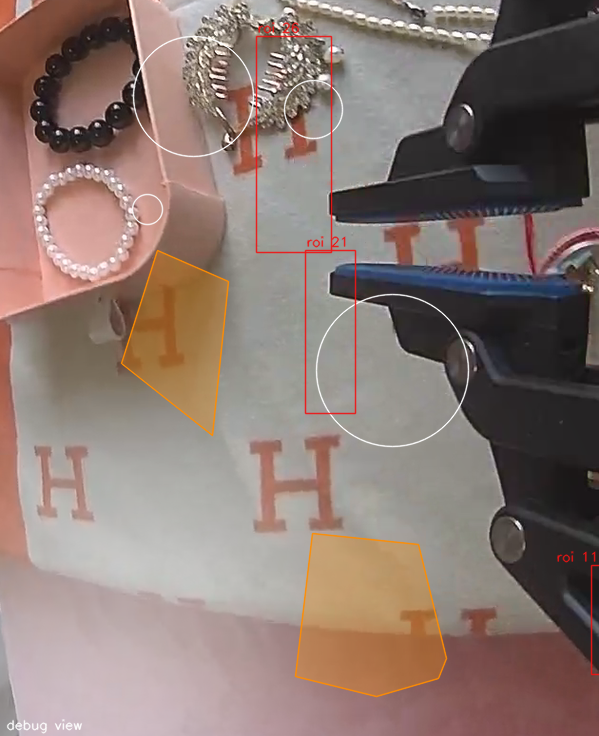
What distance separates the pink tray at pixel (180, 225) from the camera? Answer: Maybe 240 millimetres.
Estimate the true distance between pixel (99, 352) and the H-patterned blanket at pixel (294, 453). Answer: The distance is about 123 millimetres.
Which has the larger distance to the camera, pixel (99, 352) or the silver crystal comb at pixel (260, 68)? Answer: Pixel (99, 352) is more distant.
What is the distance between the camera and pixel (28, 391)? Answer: Looks like 330 millimetres.
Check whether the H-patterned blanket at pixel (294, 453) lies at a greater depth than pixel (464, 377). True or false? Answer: True.
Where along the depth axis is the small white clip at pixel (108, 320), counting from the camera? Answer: Its depth is about 269 millimetres.
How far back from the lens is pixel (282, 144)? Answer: 260 millimetres or so.
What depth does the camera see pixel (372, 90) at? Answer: 242 millimetres, roughly.
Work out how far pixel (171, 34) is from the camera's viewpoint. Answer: It's 263 millimetres away.
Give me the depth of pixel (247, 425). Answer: Close to 278 millimetres.
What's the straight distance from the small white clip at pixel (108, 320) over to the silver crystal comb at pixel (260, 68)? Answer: Around 145 millimetres, point to point.
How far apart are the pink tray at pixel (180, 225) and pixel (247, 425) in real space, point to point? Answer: Around 100 millimetres.
